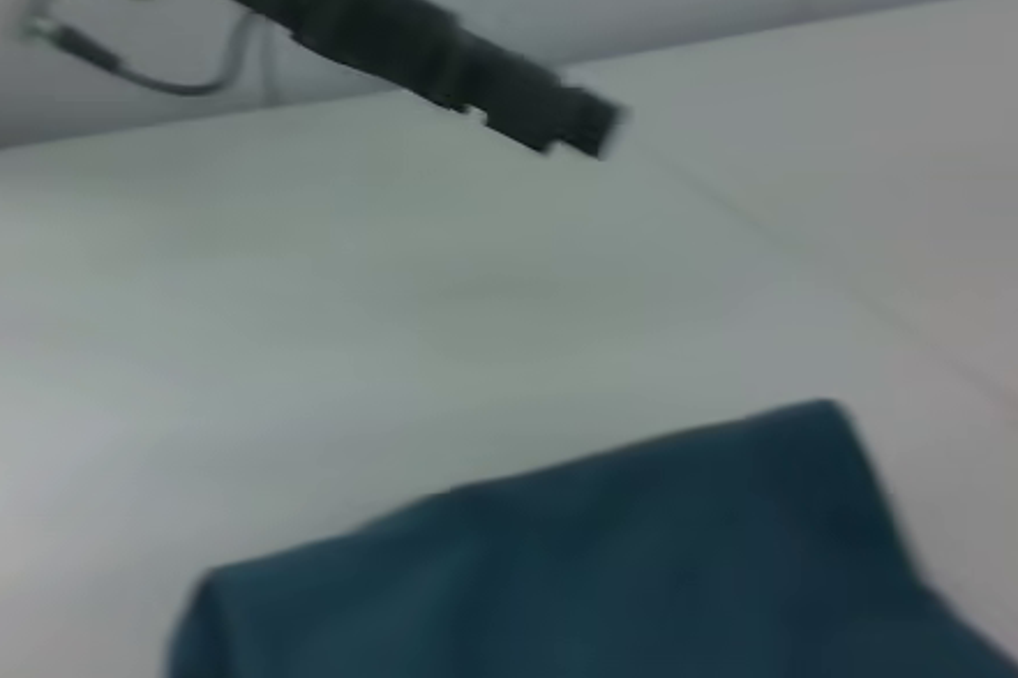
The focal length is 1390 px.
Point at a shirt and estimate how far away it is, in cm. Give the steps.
Pixel: (603, 628)
Opposite edges: (195, 594), (938, 594)
Apparent span = 938 - 195 = 743 px
Actual span ≈ 25.1 cm
Depth = focal length · actual span / apparent span = 1390 · 25.1 / 743 = 47.0 cm
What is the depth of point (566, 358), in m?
0.62
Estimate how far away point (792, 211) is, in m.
0.74
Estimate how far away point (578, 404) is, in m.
0.59
